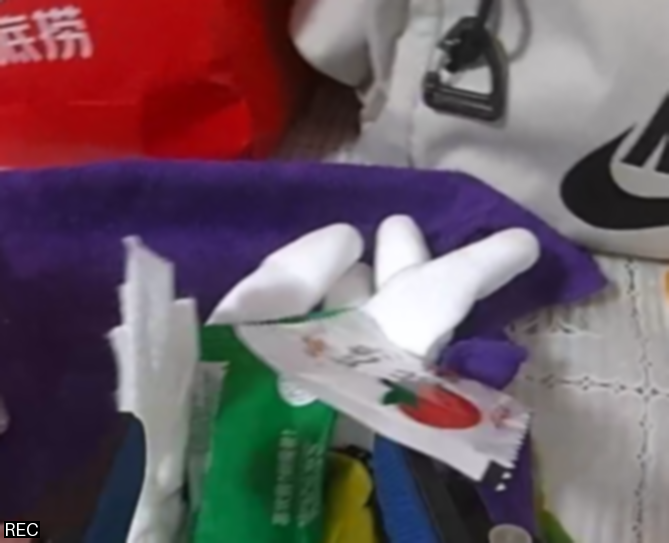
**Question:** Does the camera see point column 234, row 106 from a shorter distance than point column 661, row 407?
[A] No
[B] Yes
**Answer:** A

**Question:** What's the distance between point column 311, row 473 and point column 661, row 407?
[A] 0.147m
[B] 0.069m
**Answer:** A

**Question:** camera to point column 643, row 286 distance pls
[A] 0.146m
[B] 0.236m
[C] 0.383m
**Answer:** B

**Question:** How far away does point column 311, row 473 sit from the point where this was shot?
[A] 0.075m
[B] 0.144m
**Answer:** B

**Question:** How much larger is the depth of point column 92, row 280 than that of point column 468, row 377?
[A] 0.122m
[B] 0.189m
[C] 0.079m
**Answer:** C

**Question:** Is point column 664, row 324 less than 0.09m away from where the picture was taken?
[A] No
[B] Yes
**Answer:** A

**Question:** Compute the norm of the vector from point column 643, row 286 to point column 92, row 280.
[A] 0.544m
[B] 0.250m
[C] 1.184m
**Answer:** B

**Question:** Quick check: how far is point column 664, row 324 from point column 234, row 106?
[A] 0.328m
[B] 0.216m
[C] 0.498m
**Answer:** B

